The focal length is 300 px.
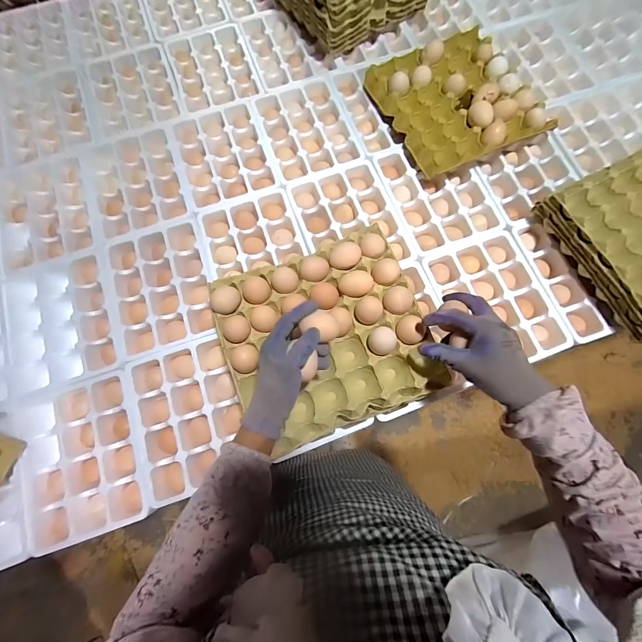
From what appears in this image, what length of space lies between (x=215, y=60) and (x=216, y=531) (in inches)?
35.37

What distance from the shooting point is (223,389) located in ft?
1.77

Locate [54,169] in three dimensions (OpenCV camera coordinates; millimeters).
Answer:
(-543, -308, 621)

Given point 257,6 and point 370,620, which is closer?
point 370,620

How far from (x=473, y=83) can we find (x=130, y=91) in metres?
0.73

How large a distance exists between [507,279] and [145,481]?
0.72 metres

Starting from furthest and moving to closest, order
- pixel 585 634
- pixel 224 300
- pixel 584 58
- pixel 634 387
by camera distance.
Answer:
1. pixel 634 387
2. pixel 584 58
3. pixel 224 300
4. pixel 585 634

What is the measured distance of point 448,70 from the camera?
632 millimetres

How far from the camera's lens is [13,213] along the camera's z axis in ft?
1.95

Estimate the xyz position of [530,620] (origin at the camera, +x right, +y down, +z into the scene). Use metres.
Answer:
(0.135, 0.193, 0.197)

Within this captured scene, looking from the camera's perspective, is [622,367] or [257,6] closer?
[257,6]

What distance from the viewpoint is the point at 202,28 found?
2.321 feet

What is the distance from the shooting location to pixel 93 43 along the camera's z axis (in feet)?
2.27

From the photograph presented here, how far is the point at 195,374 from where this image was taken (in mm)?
521

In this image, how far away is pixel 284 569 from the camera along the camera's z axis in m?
0.22

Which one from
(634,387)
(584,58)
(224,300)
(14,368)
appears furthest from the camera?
(634,387)

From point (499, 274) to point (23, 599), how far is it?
227.3cm

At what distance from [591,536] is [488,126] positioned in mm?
644

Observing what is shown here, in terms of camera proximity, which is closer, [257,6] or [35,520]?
[35,520]

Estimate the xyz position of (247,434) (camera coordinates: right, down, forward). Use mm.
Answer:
(-81, 126, 336)

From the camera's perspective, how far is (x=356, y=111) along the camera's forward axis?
0.66 metres

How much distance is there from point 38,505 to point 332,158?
801mm

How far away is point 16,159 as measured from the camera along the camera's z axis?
62.4 cm
